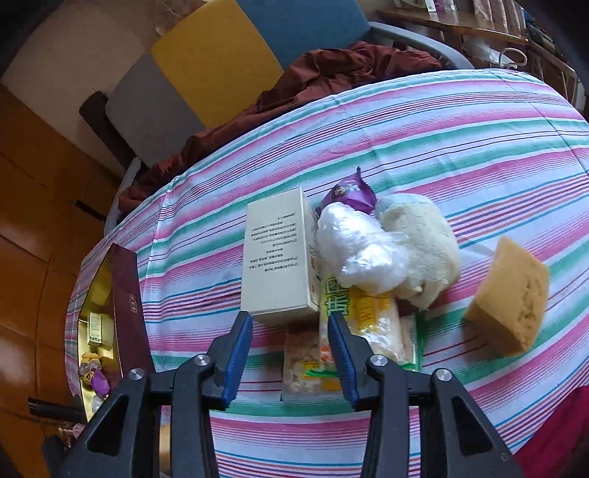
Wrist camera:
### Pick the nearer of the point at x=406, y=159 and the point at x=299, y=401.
The point at x=299, y=401.

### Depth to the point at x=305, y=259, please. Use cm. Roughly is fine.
About 14 centimetres.

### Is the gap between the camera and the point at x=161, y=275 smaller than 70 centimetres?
Yes.

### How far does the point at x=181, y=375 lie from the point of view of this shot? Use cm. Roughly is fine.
About 7 centimetres.

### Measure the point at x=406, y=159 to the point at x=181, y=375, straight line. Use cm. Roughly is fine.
About 25 centimetres.

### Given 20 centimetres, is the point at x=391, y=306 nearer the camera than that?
Yes.

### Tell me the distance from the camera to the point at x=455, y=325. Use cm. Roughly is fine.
About 13 centimetres.

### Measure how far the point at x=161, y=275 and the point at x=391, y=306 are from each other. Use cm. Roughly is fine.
About 31 centimetres.

